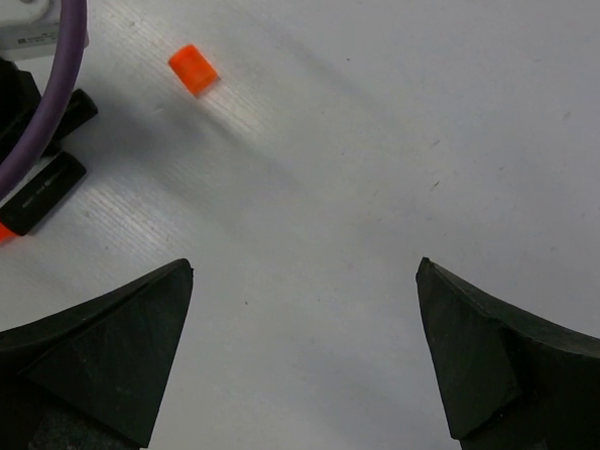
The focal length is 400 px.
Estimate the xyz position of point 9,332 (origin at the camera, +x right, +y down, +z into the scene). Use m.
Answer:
(-0.061, 0.023, 0.086)

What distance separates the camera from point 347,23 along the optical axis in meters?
0.33

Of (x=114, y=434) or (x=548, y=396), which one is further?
(x=114, y=434)

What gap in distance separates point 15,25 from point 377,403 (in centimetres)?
35.5

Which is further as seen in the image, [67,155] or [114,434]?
[67,155]

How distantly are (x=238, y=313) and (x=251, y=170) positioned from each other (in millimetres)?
122

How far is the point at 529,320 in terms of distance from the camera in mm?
88

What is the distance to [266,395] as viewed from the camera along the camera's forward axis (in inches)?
13.65

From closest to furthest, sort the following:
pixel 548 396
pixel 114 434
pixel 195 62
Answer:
pixel 548 396 < pixel 114 434 < pixel 195 62

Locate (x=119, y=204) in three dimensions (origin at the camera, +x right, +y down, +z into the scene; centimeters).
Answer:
(-15.0, -1.7, 33.6)

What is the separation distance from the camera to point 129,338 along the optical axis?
0.342ft

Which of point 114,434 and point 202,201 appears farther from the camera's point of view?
point 202,201

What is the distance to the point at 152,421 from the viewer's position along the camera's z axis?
11.9 centimetres

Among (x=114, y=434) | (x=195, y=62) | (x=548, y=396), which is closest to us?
(x=548, y=396)

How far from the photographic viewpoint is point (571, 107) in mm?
333

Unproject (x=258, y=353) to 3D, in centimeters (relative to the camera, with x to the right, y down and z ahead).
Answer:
(-3.5, 11.1, 34.4)

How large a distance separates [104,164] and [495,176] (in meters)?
0.33

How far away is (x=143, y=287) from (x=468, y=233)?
295 millimetres

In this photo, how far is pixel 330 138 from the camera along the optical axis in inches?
13.13

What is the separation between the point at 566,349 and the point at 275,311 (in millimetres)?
288

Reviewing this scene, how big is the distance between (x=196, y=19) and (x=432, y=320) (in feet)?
1.02

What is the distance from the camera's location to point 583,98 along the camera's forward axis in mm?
333

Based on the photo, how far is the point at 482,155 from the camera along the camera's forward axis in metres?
0.34
